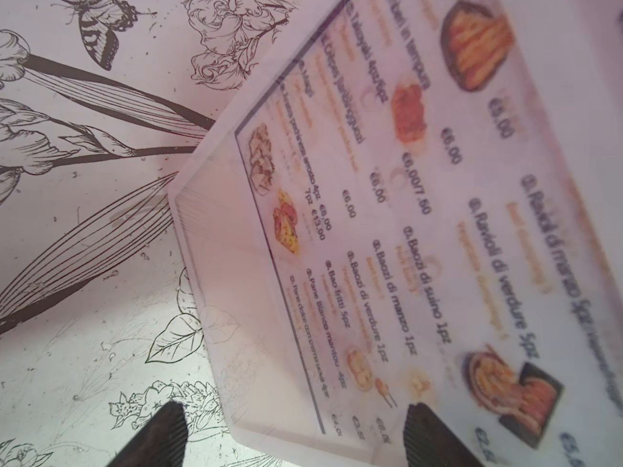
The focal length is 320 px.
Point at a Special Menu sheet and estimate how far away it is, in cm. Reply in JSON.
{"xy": [452, 305], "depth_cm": 8.6}
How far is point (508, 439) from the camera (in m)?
0.08
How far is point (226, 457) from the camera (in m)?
0.21
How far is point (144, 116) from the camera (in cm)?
24.3
